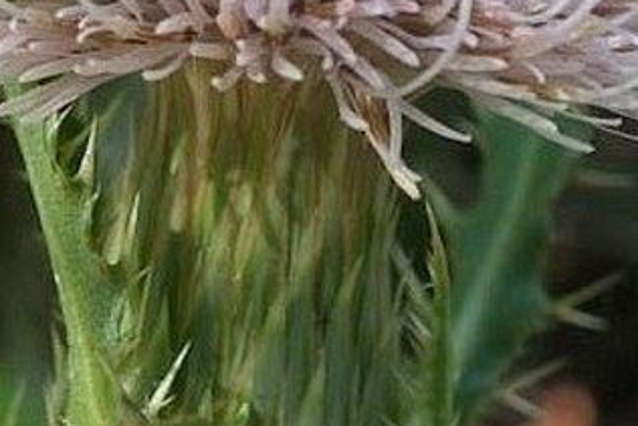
The distance between the lens and the spot at (348, 148) is 13.4 cm.
Measured from the camera, the spiny leaf at (499, 253) is 15.3 cm away.
Of the spot at (313, 47) and the spot at (479, 285), the camera is closer to the spot at (313, 47).
The distance between the lens and the spot at (51, 63) is 13.0 cm.
